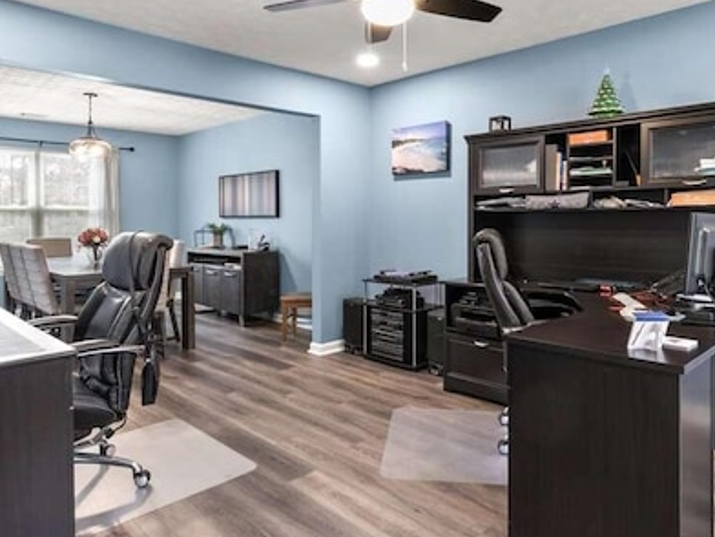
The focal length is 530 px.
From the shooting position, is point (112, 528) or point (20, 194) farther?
point (20, 194)

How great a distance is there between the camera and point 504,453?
2977mm

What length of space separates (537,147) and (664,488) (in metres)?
2.53

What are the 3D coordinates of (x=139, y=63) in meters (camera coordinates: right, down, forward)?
(-1.52, -1.44, 3.65)

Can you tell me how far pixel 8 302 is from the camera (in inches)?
252

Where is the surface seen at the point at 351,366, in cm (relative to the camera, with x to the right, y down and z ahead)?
(-5, 83, 474)

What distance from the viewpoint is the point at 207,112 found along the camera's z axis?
649 centimetres

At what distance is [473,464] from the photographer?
2.89 meters

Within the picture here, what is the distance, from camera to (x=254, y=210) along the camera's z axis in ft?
23.2

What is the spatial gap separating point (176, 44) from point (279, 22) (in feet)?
2.97

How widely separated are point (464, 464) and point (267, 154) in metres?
5.01

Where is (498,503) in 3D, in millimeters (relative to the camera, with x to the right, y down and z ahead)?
(644, 1051, 2498)

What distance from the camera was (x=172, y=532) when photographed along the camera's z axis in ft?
7.66

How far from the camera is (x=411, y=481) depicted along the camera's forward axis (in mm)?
2711

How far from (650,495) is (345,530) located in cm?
120

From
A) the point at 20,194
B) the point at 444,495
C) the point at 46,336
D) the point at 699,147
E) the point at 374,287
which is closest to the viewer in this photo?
the point at 46,336

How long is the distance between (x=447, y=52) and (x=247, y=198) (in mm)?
3845

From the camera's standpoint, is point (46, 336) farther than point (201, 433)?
No

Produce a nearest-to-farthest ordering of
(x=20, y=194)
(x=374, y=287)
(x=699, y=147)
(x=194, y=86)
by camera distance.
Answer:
(x=699, y=147) → (x=194, y=86) → (x=374, y=287) → (x=20, y=194)

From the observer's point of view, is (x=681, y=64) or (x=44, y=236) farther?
(x=44, y=236)

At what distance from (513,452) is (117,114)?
637cm

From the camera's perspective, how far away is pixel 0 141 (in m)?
6.79

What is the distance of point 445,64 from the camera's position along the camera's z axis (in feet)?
14.7
